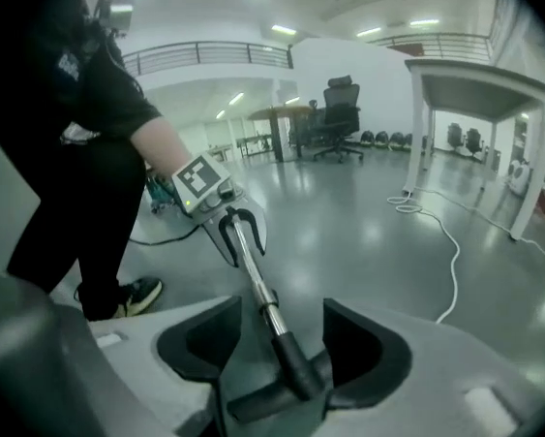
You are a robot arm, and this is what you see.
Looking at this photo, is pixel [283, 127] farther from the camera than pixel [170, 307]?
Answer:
yes
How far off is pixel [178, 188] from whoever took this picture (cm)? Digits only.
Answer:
21.6
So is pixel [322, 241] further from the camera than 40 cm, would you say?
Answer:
yes
